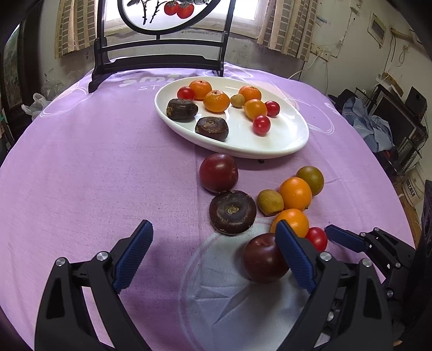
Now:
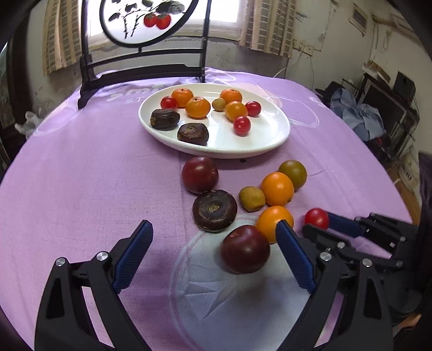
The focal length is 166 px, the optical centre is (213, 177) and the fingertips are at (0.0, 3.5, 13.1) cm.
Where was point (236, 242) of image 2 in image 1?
[258, 250]
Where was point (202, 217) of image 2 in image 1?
[220, 218]
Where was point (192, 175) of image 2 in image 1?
[212, 173]
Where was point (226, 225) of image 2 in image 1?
[244, 229]
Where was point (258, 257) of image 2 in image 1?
[278, 266]
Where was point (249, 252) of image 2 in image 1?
[271, 261]
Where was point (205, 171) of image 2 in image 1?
[226, 170]
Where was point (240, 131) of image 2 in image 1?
[260, 131]
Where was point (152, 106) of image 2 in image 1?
[169, 95]
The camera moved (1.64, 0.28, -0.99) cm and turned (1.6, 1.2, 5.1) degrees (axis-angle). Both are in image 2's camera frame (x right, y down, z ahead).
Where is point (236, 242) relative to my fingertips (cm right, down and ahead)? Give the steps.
In image 1: (258, 250)
Lens distortion: too large to triangulate
Depth by eye ≈ 11.8 cm
Right of the camera ≈ 1.7 cm
Down from the camera ≈ 4.9 cm
From the fingertips = (right, down, depth) − fingertips = (1.7, 4.9, 11.8) − (0.0, 3.5, 13.1) = (1.7, 1.4, -1.3) cm
Between the fingers? maybe
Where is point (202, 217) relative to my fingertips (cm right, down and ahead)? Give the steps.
In image 1: (220, 218)
Lens distortion: small
With the camera's turn undone = (220, 218) rotated by (-1.6, -1.2, -5.1) degrees = (220, 222)
Shift in x = 220 − 202 = 18 px
Pixels from centre = 220 − 213 = 7 px
Depth = (focal length × move right − pixels from centre × move ahead) / shift = (166 × 1.64 − 7 × (-0.99)) / 18 = (272.24 − (-6.93)) / 18 = 279.17 / 18 = 15.5 cm
Right of the camera = (x − centre x) × depth / focal length = (202 − 213) × 15.5 / 166 = -1.0 cm
Down from the camera = (y − centre y) × depth / focal length = (217 − 177) × 15.5 / 166 = 3.7 cm
From the fingertips = (right, down, depth) − fingertips = (-1.0, 3.7, 15.5) − (0.0, 3.5, 13.1) = (-1.0, 0.2, 2.4) cm
Between the fingers? no
